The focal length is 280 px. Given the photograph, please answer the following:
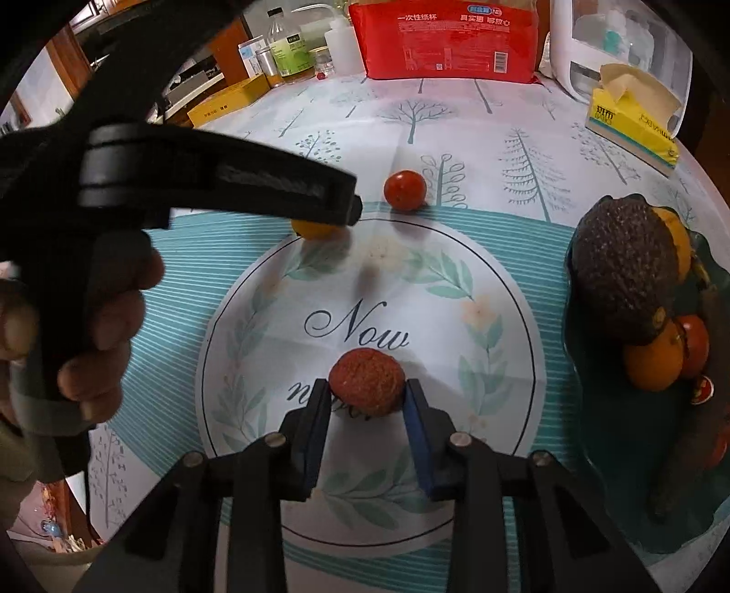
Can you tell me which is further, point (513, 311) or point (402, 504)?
point (513, 311)

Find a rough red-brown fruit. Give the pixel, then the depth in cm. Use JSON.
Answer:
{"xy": [367, 388], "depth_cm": 11.1}

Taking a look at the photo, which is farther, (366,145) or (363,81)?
(363,81)

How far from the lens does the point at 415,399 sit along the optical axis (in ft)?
0.335

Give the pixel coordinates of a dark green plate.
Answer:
(607, 456)

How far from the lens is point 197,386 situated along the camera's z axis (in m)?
0.151

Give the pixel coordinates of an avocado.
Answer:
(625, 269)

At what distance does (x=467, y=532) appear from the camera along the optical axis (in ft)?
0.145

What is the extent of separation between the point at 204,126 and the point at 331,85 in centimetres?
30.1

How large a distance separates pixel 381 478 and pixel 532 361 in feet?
0.304

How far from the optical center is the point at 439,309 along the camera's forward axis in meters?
0.143

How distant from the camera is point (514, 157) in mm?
190

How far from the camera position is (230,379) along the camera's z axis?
0.488 feet

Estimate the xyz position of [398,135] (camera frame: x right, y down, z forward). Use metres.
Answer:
(0.031, -0.173, 0.230)

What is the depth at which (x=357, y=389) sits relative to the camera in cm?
11.2

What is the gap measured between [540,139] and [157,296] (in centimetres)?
39.8

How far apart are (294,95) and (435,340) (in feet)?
1.610

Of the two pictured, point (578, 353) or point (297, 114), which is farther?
point (297, 114)

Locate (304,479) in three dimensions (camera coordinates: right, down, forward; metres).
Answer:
(-0.017, 0.047, 0.068)

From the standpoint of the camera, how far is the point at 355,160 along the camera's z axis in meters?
0.220
